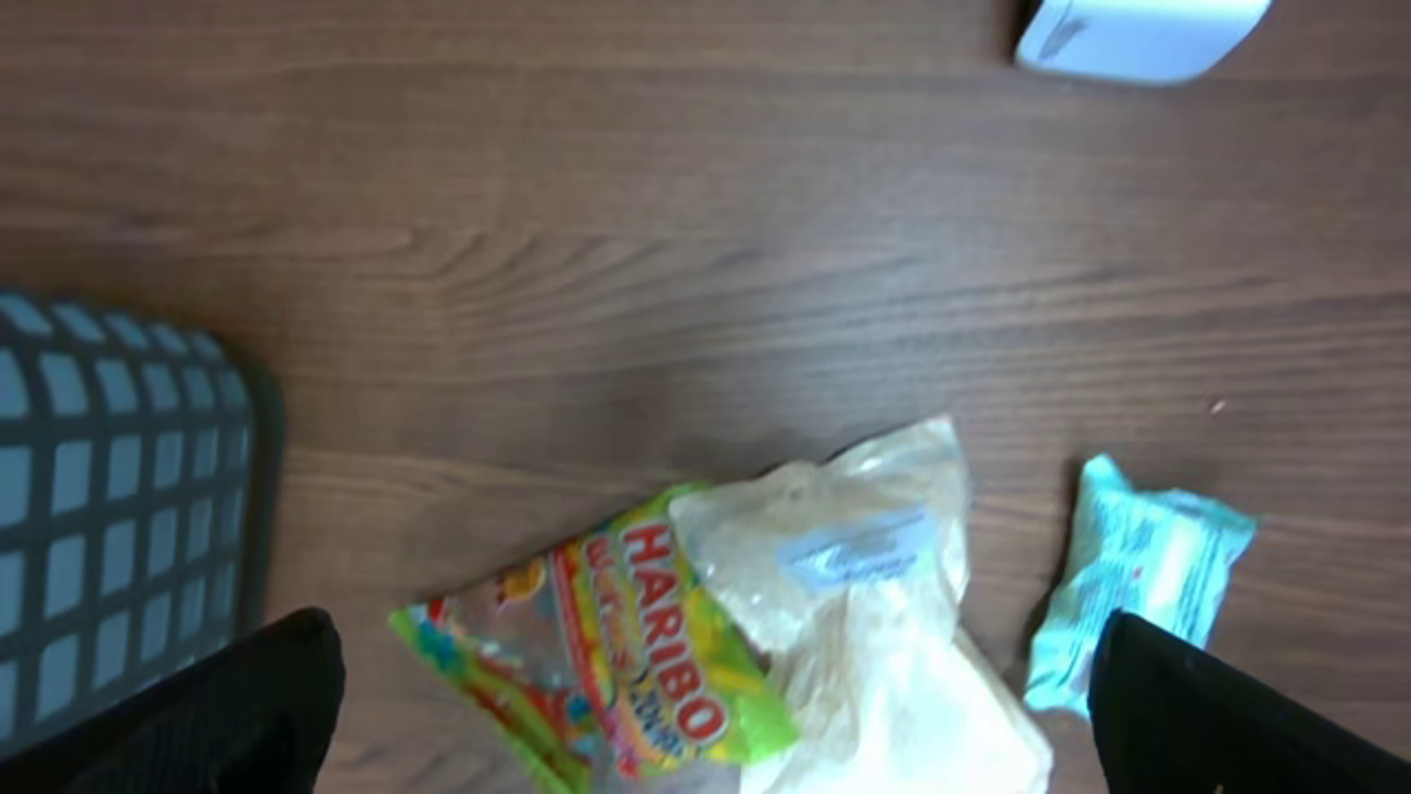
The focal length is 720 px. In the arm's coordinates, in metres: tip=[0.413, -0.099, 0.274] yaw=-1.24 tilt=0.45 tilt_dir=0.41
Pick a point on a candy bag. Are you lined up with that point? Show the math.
Candy bag: pixel (589, 647)
Going straight down, the gripper lands at: (728, 459)
Error right in the image ≈ -0.062 m
Error up in the image ≈ -0.083 m
Image right, in the arm's axes = (cos(yaw), sin(yaw)) = (cos(-1.24), sin(-1.24)) = (0.325, -0.946)
Image up, in the arm's axes = (-sin(yaw), cos(yaw)) = (0.946, 0.325)
Move = error right × image right + error up × image up = -0.062 × (0.325, -0.946) + (-0.083) × (0.946, 0.325) = (-0.099, 0.032) m
New position = tip + move = (0.413, -0.099) + (-0.099, 0.032) = (0.314, -0.067) m
Distance to move = √((-0.099)² + 0.032²) = 0.104 m
Lined up (within 0.02 m)? 0.104 ≥ 0.02, so no
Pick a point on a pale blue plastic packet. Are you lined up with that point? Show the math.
Pale blue plastic packet: pixel (1158, 548)
Going straight down, the gripper lands at: (728, 459)
Error right in the image ≈ 0.196 m
Error up in the image ≈ -0.035 m
Image right, in the arm's axes = (cos(yaw), sin(yaw)) = (cos(-1.24), sin(-1.24)) = (0.325, -0.946)
Image up, in the arm's axes = (-sin(yaw), cos(yaw)) = (0.946, 0.325)
Move = error right × image right + error up × image up = 0.196 × (0.325, -0.946) + (-0.035) × (0.946, 0.325) = (0.031, -0.197) m
New position = tip + move = (0.413, -0.099) + (0.031, -0.197) = (0.444, -0.296) m
Distance to move = √(0.031² + (-0.197)²) = 0.199 m
Lined up (within 0.02 m)? 0.199 ≥ 0.02, so no
